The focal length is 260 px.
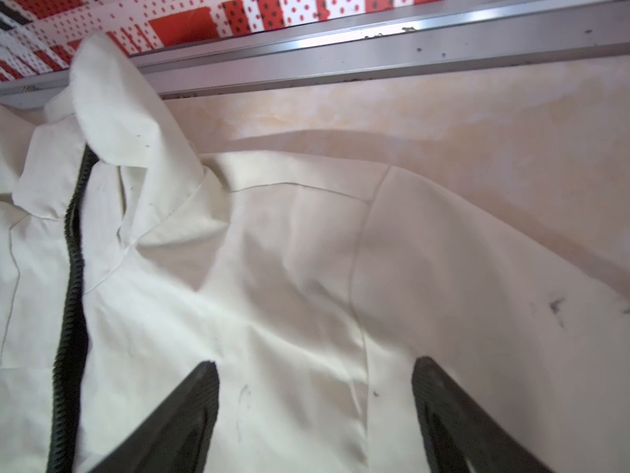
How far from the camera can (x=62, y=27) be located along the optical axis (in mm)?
239

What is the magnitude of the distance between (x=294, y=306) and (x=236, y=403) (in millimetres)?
52

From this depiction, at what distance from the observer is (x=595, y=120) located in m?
0.129

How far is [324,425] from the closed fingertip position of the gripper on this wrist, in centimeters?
3.4

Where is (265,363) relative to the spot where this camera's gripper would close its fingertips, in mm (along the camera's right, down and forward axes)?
(-23, 7, 32)

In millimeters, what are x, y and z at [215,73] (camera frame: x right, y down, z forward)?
(-87, -132, 226)

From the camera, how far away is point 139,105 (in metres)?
0.133

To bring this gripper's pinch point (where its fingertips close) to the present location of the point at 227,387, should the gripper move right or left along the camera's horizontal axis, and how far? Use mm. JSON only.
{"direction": "left", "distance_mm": 43}

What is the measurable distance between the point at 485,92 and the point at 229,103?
0.558 feet

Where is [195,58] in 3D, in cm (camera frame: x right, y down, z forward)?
(-10.9, -15.1, 23.7)

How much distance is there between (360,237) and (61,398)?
20.8cm

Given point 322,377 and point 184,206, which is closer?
point 322,377

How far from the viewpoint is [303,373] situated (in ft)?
0.408

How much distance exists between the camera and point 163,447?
0.065 meters

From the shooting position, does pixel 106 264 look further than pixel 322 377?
Yes

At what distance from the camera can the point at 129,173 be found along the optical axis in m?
0.177

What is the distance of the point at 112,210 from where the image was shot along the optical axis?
179 mm

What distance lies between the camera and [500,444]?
6.1 centimetres

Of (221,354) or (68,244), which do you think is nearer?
(221,354)

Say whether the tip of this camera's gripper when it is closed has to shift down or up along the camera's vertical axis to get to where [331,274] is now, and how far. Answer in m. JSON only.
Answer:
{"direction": "up", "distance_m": 0.032}

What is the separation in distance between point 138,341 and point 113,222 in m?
0.077

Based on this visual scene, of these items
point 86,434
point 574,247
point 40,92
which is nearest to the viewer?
point 574,247

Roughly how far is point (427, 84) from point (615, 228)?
0.114 metres

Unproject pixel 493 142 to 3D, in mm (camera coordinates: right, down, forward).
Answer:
(94, -46, 141)

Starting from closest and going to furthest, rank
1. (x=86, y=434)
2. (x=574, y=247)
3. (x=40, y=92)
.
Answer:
(x=574, y=247) → (x=86, y=434) → (x=40, y=92)

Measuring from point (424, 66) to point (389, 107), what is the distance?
3.6cm

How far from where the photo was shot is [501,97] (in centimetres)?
14.6
